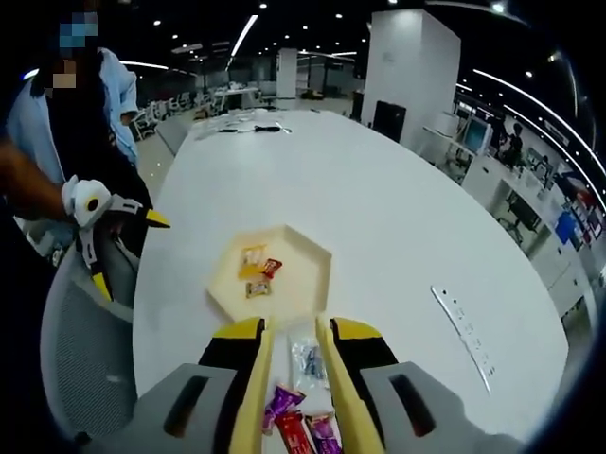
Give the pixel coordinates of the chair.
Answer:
[78,364]

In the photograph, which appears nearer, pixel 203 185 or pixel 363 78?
pixel 203 185

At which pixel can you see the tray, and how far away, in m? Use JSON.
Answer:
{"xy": [305, 284], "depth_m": 0.335}

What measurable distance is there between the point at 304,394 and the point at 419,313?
24.3 cm

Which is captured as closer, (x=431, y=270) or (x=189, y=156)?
(x=431, y=270)

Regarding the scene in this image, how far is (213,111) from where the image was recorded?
4409 mm

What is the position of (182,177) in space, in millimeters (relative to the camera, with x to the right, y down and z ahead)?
(-416, -193, 607)

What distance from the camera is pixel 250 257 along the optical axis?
34.3cm

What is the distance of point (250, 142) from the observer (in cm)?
84.9

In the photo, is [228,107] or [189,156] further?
[228,107]

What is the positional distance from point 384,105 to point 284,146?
82.35 inches

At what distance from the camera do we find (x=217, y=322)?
0.280 metres

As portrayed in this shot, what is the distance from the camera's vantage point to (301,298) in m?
0.315

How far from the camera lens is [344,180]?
0.611m

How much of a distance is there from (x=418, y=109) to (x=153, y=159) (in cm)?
437.2

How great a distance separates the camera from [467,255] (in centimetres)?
39.6

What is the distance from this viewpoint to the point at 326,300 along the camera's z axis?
285 millimetres

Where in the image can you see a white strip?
(462, 326)

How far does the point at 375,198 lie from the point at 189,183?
582mm

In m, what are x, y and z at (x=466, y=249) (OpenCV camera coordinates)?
(0.464, 0.049, 0.412)
